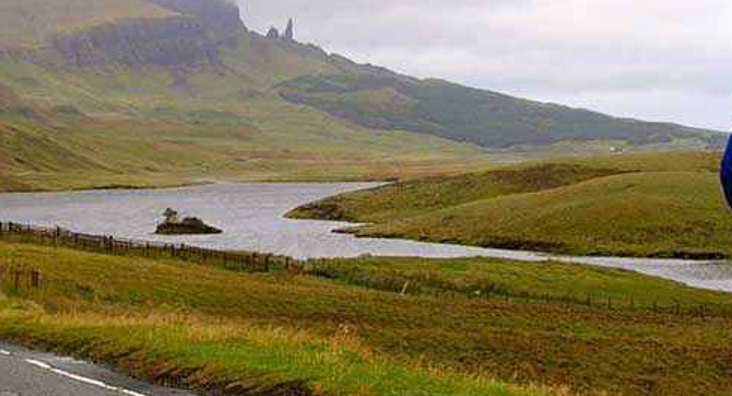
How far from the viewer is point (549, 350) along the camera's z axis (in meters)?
39.4

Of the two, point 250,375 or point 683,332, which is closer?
point 250,375

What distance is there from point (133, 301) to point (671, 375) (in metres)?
23.7

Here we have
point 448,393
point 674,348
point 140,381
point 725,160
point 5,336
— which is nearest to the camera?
point 725,160

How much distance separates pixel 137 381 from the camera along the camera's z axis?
66.9 ft

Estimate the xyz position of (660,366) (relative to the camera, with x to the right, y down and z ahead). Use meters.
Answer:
(9.57, 5.49, 37.58)

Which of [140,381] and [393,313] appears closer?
[140,381]

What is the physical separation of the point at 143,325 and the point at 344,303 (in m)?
25.8

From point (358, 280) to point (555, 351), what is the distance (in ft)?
112

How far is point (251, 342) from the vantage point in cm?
2395

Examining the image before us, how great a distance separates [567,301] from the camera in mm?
66252

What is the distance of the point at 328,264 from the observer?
263ft

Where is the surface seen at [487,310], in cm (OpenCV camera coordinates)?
(572, 531, 5514)

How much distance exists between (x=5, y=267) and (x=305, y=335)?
3514 cm

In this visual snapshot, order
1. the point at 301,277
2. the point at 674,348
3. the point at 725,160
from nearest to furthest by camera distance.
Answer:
the point at 725,160 → the point at 674,348 → the point at 301,277

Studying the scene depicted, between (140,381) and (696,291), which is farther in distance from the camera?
(696,291)

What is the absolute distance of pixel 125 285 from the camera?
56.7 meters

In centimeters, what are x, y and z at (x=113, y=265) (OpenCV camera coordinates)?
(-1421, 386, 6858)

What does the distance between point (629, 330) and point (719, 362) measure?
1117cm

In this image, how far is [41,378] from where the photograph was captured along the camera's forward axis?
780 inches

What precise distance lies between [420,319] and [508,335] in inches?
246

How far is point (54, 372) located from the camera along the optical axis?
2090 centimetres

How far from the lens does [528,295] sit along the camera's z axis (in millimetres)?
68468
